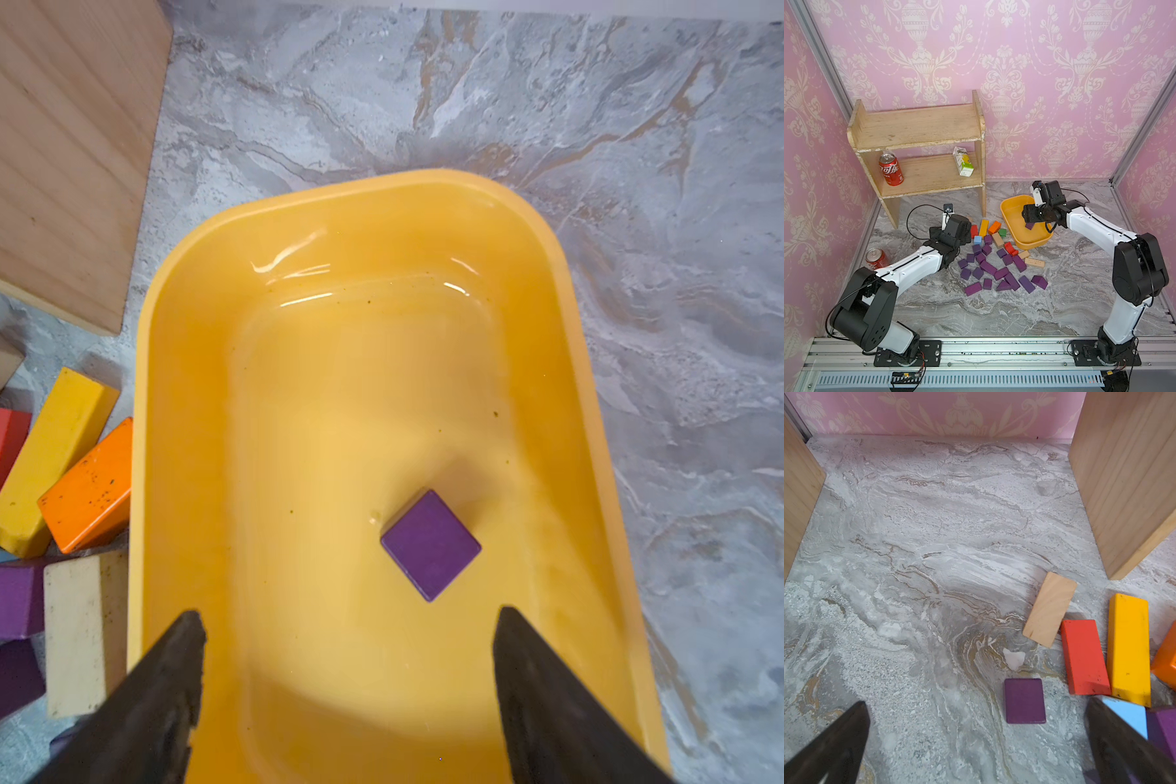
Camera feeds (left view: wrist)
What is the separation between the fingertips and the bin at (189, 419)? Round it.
0.12 m
